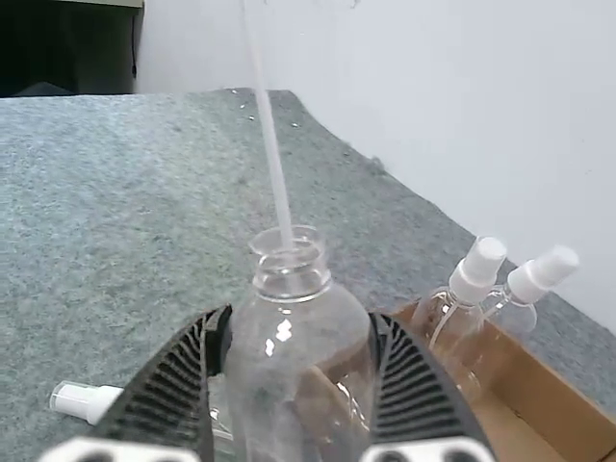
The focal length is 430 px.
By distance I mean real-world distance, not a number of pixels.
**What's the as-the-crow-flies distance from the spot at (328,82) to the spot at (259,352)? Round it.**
About 59 centimetres.

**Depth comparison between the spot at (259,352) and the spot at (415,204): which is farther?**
The spot at (415,204).

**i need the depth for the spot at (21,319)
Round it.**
About 30 centimetres.

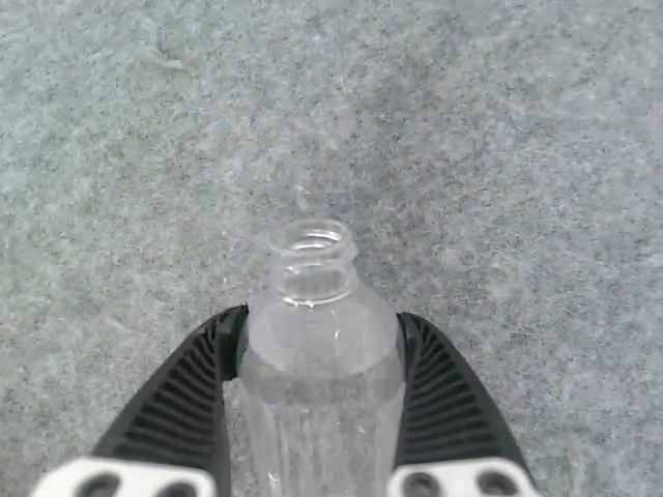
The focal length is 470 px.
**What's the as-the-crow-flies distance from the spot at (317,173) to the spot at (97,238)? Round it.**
About 11 centimetres.

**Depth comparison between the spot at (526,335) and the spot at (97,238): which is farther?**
The spot at (97,238).

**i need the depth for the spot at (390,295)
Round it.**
About 20 centimetres.

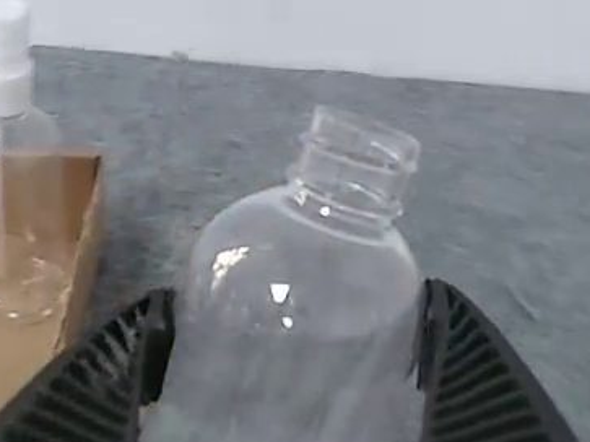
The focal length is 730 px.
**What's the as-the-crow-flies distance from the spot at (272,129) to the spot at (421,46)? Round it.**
About 13 centimetres.

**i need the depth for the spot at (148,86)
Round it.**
About 48 centimetres.

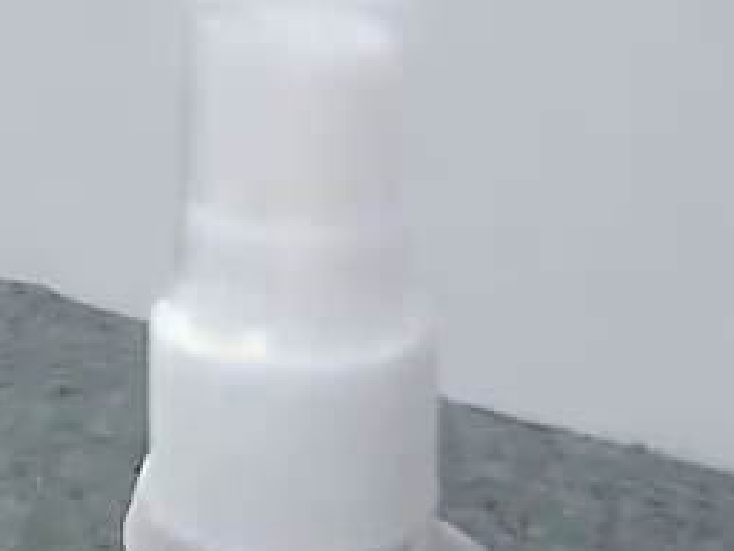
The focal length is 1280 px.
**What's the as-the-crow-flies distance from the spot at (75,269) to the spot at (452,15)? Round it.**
About 18 centimetres.

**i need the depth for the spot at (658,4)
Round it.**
About 35 centimetres.

